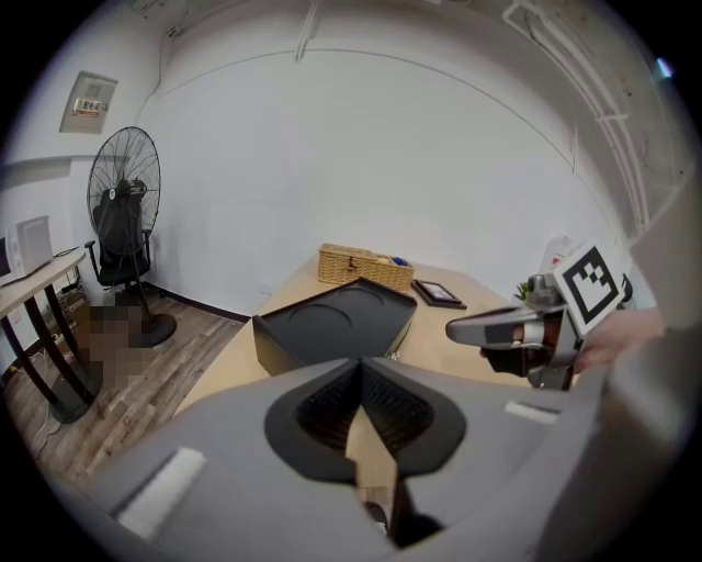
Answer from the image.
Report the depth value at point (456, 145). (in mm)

737

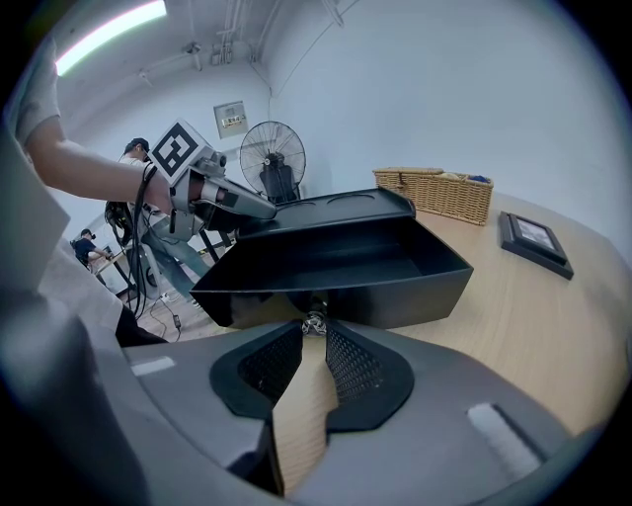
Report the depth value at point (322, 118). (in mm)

1146

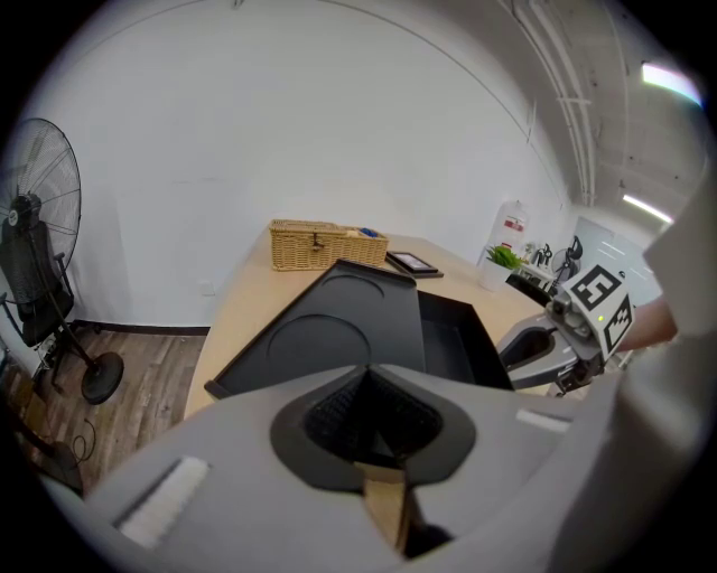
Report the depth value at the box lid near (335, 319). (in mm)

162

